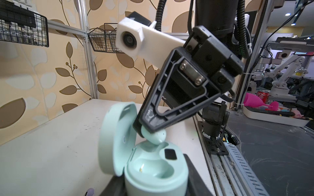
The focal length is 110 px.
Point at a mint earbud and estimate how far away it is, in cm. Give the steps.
Location: (154, 136)
Edges: (141, 134), (165, 138)
Size in pixels = √((165 − 141)² + (138 − 134)²) = 24 px
True size ≈ 2.0 cm
Distance = focal length × true size ÷ size in pixels = 110 × 2.0 ÷ 24 = 9.2 cm
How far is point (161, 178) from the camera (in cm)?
6.7
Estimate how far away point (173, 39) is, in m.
0.136
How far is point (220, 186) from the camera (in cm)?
7.8
